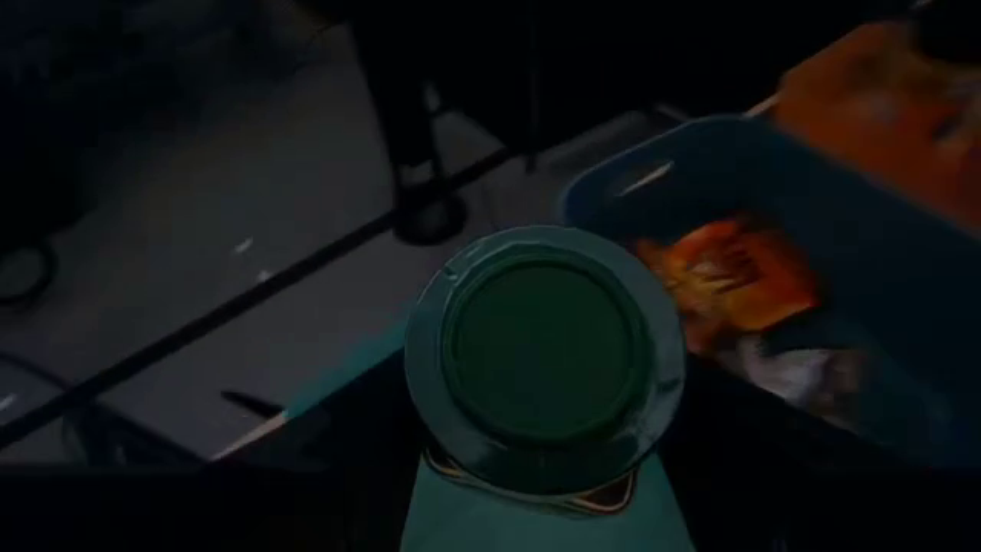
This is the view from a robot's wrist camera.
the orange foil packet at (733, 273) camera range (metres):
0.265
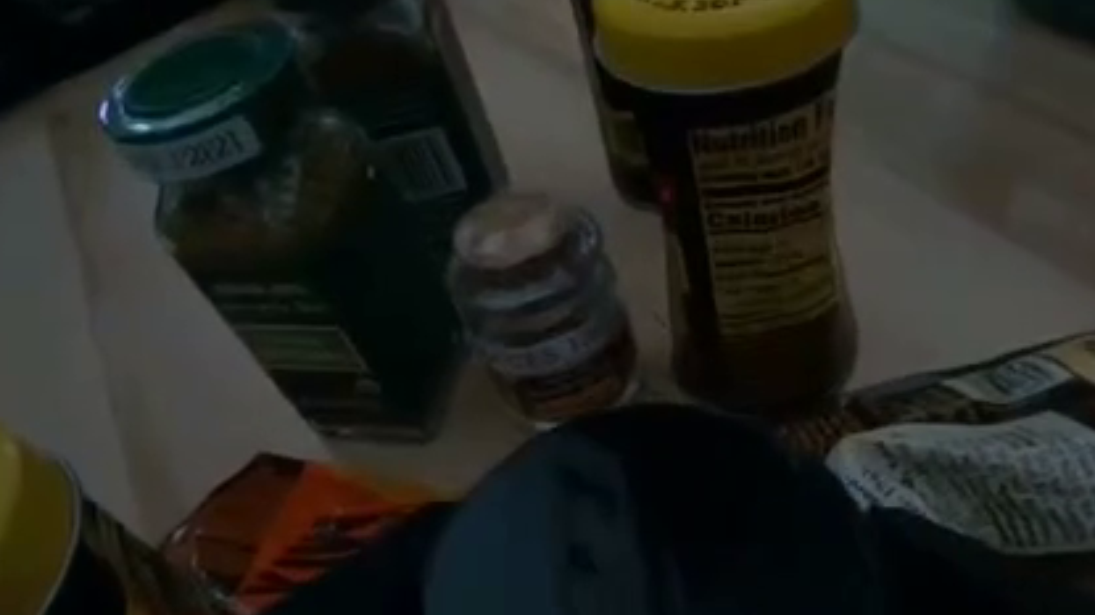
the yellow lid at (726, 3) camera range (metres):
0.147
